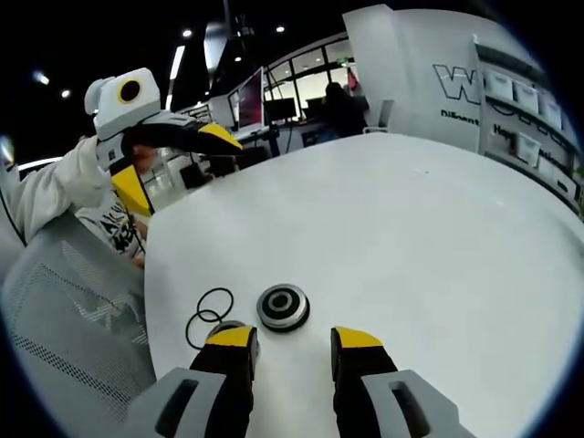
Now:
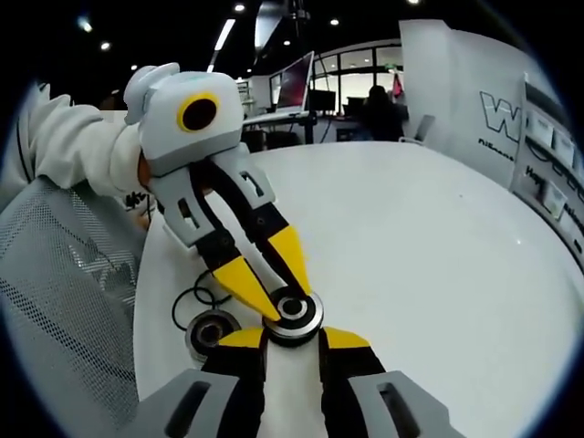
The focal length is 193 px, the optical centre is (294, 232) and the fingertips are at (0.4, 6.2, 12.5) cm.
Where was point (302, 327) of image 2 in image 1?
[290, 316]
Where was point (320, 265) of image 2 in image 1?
[304, 264]
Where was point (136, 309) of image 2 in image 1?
[150, 340]
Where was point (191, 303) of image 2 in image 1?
[200, 325]
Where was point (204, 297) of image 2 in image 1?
[209, 317]
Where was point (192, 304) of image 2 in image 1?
[201, 325]
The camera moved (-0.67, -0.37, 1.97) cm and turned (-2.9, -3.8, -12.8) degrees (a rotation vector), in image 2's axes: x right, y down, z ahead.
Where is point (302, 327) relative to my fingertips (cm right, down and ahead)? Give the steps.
Match in image 1: (290, 316)
Lens distortion: too large to triangulate
Depth by eye ≈ 11.2 cm
Right of the camera ≈ 0.5 cm
Down from the camera ≈ 6.0 cm
From the fingertips = (right, down, depth) − fingertips = (0.5, 6.0, 11.2) − (0.4, 6.2, 12.5) = (0.1, -0.2, -1.3) cm
Between the fingers? yes
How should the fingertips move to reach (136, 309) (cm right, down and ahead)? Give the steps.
Match in image 1: (150, 340)
Lens distortion: too large to triangulate
Depth by eye ≈ 13.1 cm
Right of the camera ≈ -15.5 cm
Down from the camera ≈ 7.6 cm
From the fingertips = (right, down, depth) − fingertips = (-15.5, 7.6, 13.1) − (0.4, 6.2, 12.5) = (-15.9, 1.4, 0.6) cm
Between the fingers? no
